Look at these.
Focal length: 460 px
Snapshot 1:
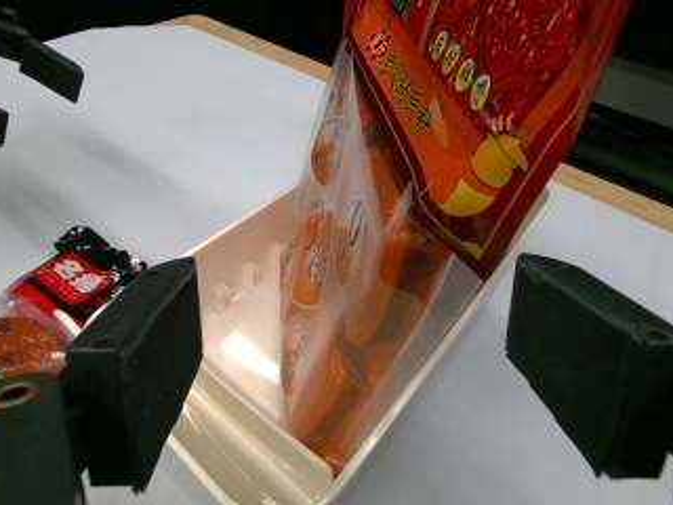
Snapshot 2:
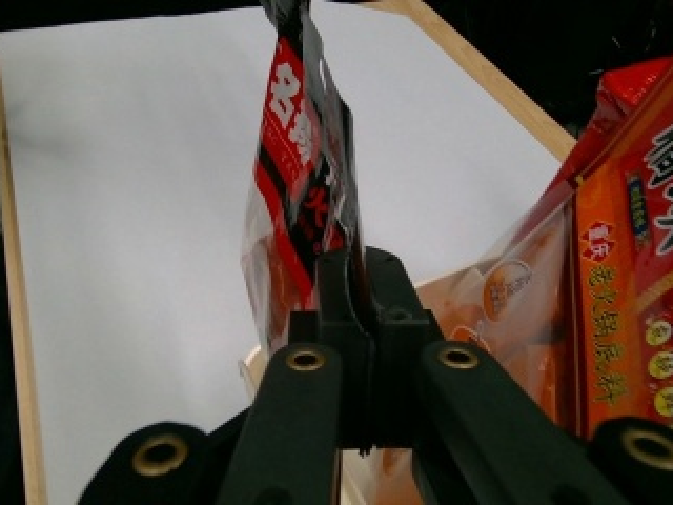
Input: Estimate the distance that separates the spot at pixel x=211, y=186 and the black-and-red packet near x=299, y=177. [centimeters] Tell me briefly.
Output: Approximately 29cm.
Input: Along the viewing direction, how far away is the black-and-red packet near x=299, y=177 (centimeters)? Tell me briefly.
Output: That's 13cm.
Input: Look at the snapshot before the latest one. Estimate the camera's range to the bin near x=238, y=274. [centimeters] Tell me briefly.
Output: Roughly 28cm.
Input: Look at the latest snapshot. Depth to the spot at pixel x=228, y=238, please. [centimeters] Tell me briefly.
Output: The spot at pixel x=228, y=238 sits about 37cm away.
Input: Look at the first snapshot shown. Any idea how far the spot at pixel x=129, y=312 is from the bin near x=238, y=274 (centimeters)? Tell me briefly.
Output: I get 21cm.
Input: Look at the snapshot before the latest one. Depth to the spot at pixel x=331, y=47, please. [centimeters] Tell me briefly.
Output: Looks like 170cm.
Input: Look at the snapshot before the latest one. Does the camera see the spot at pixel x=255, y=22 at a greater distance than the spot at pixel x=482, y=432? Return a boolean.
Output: True
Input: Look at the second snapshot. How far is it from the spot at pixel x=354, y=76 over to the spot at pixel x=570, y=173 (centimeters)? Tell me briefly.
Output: About 35cm.
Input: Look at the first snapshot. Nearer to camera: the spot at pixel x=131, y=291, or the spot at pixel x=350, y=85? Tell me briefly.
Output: The spot at pixel x=131, y=291 is closest.
